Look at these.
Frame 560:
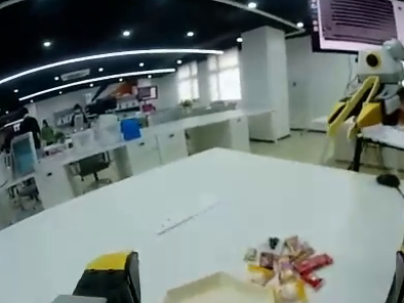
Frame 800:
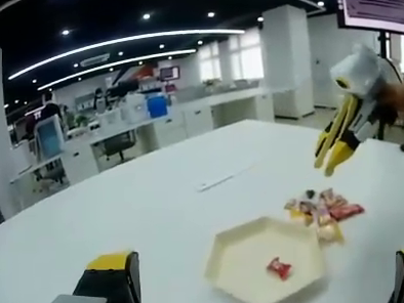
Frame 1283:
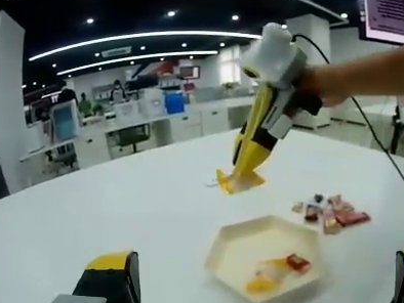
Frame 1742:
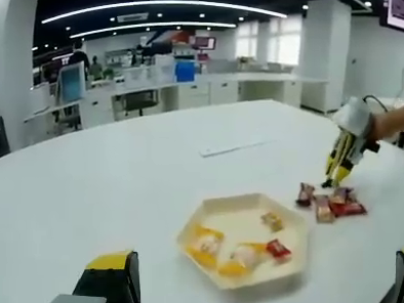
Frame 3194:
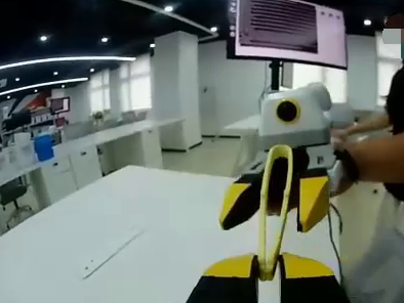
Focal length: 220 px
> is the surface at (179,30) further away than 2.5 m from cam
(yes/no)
Yes.
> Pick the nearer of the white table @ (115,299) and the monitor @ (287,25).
The white table.
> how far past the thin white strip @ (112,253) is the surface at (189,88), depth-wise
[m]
4.05 m.
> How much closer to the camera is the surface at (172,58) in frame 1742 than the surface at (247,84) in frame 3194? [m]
2.15 m.
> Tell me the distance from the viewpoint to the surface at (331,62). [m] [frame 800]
4.01 m.
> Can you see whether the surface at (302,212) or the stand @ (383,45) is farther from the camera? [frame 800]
The stand @ (383,45).
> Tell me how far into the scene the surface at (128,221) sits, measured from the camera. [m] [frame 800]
0.60 m.
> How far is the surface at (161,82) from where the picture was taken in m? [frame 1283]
6.19 m.
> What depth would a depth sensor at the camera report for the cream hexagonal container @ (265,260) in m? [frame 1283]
0.34 m.
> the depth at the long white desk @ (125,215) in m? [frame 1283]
0.59 m.
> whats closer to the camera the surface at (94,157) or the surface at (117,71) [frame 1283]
The surface at (94,157).
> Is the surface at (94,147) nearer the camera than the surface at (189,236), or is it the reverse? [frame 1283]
The surface at (189,236).
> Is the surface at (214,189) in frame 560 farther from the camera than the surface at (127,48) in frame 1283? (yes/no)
No.
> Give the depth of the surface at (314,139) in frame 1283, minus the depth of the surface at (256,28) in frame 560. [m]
-3.33 m.
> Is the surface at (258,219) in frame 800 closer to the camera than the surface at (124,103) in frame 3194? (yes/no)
Yes.
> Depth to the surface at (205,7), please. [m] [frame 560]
3.53 m.
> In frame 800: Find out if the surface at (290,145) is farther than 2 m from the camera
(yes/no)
No.
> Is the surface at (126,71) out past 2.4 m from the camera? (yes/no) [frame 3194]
Yes.
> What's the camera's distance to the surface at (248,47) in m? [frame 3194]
0.82 m.
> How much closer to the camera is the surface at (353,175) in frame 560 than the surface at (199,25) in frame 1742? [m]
5.32 m.
